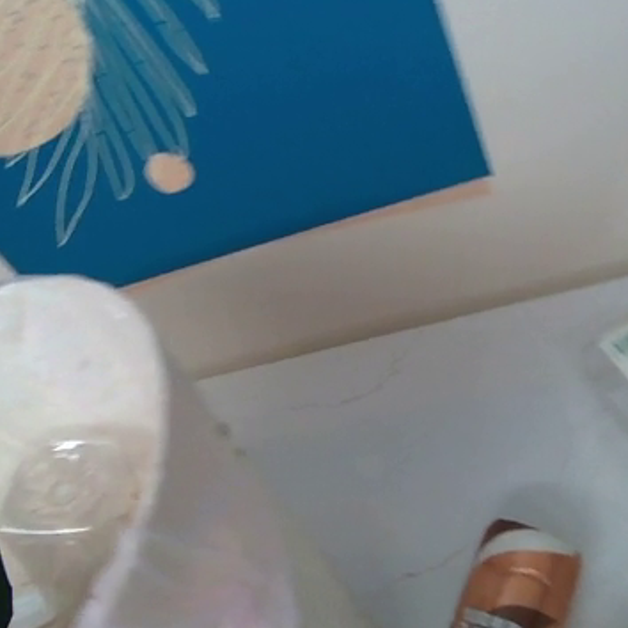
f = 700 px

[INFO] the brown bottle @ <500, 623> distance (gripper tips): 31.3 centimeters
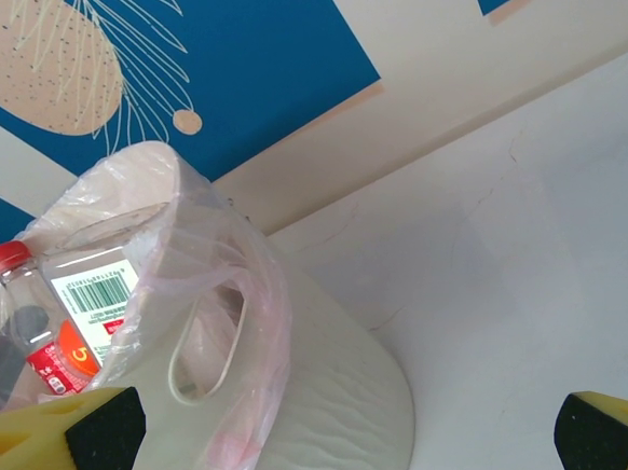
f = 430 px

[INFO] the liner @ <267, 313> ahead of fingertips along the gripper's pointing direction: 11.9 centimeters
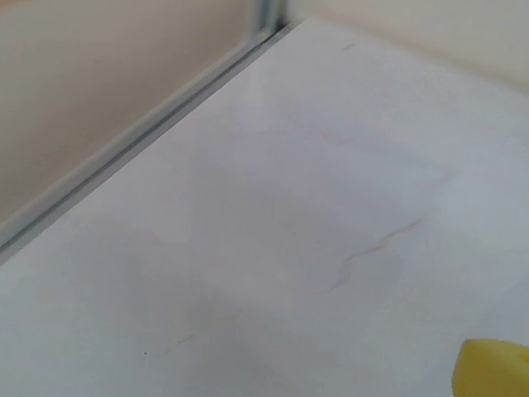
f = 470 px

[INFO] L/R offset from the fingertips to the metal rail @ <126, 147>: 7.6 centimeters left
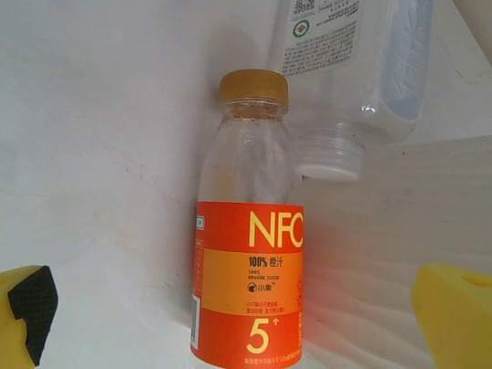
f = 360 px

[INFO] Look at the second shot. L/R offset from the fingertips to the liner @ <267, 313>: 4.2 centimeters left
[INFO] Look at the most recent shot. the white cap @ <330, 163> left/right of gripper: right
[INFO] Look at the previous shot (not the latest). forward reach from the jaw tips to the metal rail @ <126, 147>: 31.8 centimeters
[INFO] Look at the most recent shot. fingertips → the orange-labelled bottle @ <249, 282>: 7.6 centimeters
